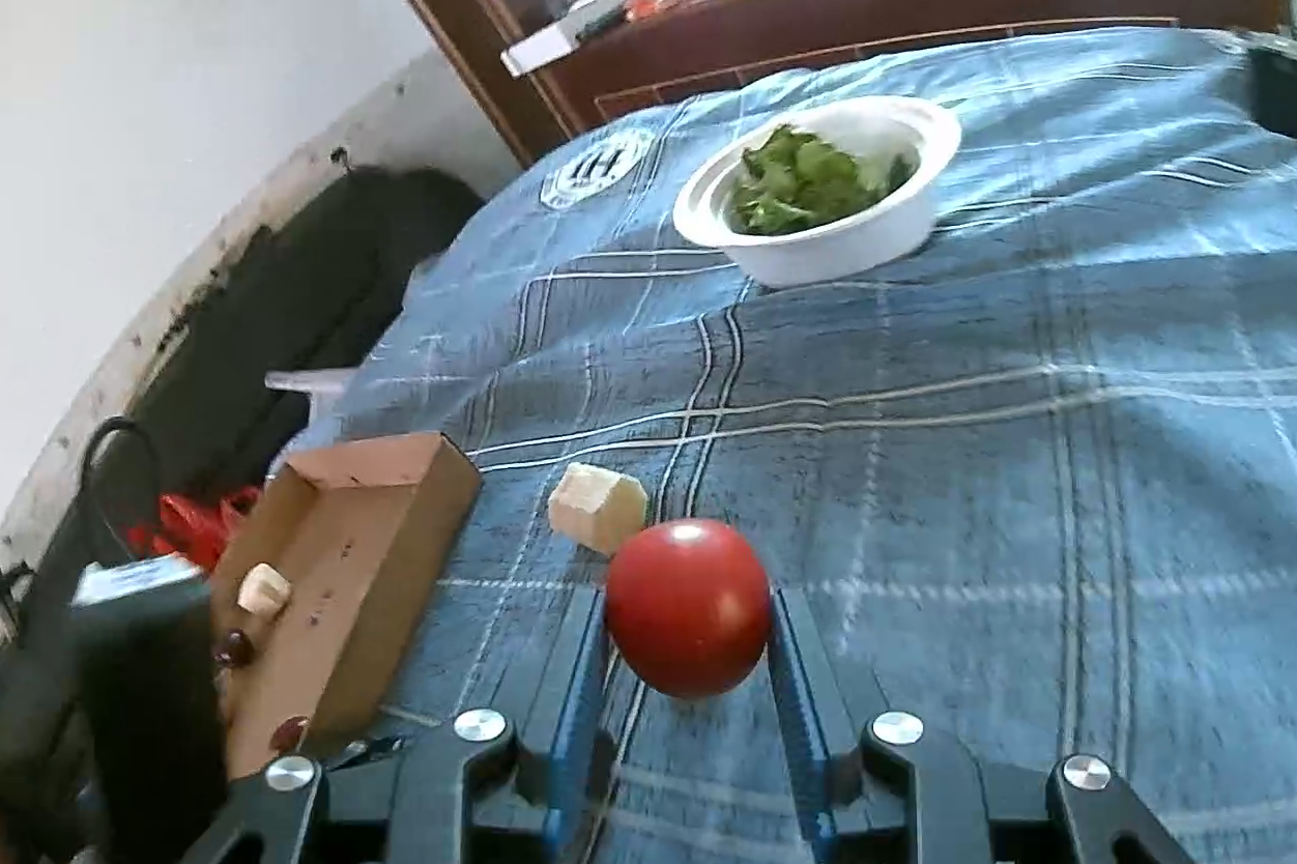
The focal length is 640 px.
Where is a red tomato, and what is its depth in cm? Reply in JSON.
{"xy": [687, 606], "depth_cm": 10.5}
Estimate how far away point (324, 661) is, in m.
0.284
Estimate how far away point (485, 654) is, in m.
0.245
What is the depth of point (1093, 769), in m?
0.061
